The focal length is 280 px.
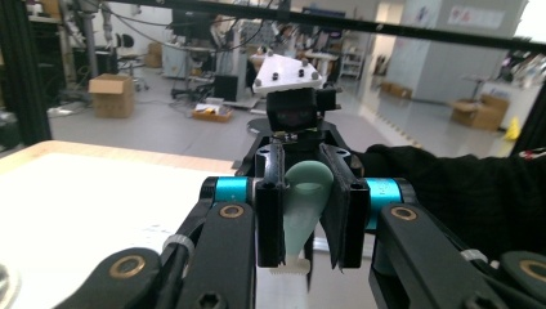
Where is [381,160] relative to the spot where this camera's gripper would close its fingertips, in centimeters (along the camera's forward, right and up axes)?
(21.5, 11.8, 0.0)

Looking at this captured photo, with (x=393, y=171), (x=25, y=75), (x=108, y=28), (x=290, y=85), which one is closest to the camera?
(x=290, y=85)

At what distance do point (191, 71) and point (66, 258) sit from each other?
12.642ft

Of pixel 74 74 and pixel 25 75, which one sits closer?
pixel 25 75

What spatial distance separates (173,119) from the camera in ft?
9.480

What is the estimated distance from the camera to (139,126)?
8.459 feet

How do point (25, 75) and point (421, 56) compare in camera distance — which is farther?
point (421, 56)

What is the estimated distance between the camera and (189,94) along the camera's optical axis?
3644mm

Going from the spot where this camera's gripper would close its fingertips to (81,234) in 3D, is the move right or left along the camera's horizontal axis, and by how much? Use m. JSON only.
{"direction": "left", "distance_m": 0.259}

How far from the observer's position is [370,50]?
4.771m

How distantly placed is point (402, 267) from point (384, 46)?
17.498ft

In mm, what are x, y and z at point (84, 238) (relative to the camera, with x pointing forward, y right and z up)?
(355, -242, -108)

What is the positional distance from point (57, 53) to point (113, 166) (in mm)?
3331

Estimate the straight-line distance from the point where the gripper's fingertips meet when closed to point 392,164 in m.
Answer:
0.245

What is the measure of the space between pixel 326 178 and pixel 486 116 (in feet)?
15.109

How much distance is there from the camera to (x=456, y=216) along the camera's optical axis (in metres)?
0.295

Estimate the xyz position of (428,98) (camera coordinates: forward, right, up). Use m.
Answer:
(4.416, 2.460, 0.888)

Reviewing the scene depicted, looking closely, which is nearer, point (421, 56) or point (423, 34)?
point (423, 34)

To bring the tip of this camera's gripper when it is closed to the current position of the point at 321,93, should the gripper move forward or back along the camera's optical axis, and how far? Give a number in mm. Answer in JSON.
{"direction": "forward", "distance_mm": 112}

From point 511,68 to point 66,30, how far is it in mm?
5399

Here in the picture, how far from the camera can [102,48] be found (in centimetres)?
322.3

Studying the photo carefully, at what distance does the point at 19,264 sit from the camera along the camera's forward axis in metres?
0.309

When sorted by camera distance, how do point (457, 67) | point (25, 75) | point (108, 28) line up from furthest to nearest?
point (457, 67) > point (108, 28) > point (25, 75)

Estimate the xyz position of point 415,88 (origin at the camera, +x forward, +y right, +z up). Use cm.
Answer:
(445.2, 227.3, 106.0)

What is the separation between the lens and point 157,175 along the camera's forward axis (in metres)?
0.531

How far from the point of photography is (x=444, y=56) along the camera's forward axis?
4.170 metres

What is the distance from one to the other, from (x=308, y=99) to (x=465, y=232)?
0.741 ft
